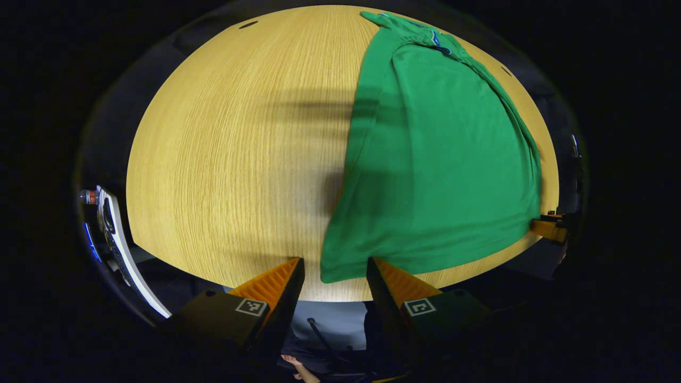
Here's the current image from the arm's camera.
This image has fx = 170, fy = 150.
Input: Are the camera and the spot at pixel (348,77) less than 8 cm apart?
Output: no
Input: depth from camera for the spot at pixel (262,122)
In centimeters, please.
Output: Roughly 15.0 cm from the viewpoint.
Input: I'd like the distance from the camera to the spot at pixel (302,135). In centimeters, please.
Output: The camera is 15.4 cm from the spot at pixel (302,135).
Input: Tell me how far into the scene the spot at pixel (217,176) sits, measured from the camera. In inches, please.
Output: 5.9 in from the camera.
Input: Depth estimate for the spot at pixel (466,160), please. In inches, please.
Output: It's about 6.6 in away.
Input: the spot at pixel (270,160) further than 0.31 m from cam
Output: no
